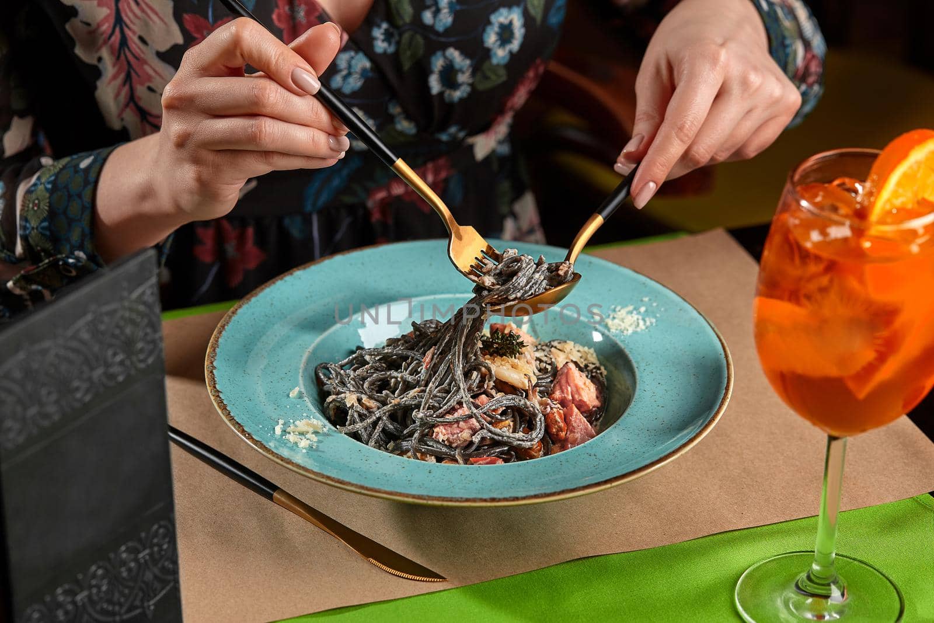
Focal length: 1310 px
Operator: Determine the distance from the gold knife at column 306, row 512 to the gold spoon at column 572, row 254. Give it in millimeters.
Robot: The real-world distance between the gold knife at column 306, row 512 and the gold spoon at column 572, row 254 is approximately 224 mm.
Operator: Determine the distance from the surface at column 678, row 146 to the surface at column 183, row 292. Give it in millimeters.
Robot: The real-world distance between the surface at column 678, row 146 and the surface at column 183, row 292 is approximately 433 mm.
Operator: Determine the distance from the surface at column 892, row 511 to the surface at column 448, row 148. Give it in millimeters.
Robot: The real-world distance between the surface at column 892, row 511 and the surface at column 448, row 148 is approximately 482 mm.
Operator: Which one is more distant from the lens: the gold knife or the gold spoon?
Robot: Checking the gold knife against the gold spoon, the farther from the camera turns out to be the gold spoon.
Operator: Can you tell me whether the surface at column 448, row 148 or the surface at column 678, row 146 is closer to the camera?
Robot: Comparing the surface at column 448, row 148 and the surface at column 678, row 146, the smaller distance from the camera belongs to the surface at column 678, row 146.
